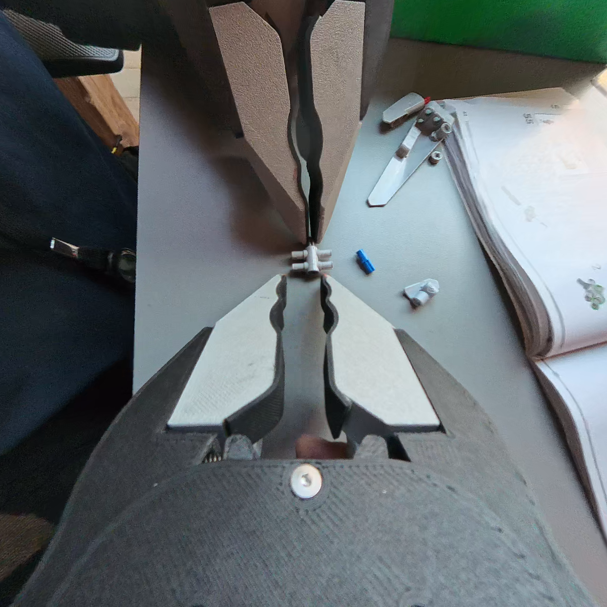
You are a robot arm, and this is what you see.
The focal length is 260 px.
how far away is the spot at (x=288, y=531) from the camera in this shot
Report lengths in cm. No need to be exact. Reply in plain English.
4 centimeters or so.
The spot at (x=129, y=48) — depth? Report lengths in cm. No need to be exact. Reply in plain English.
21 centimeters or so.
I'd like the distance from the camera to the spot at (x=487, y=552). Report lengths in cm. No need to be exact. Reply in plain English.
Looks like 4 centimeters.
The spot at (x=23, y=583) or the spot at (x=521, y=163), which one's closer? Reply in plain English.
The spot at (x=521, y=163) is nearer.
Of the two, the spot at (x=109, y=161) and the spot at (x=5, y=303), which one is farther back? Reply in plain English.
That's the spot at (x=109, y=161).
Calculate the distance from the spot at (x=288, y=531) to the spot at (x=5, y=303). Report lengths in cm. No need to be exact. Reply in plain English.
Roughly 19 centimeters in a straight line.
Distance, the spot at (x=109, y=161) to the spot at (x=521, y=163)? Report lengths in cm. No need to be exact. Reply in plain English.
Somewhere around 32 centimeters.
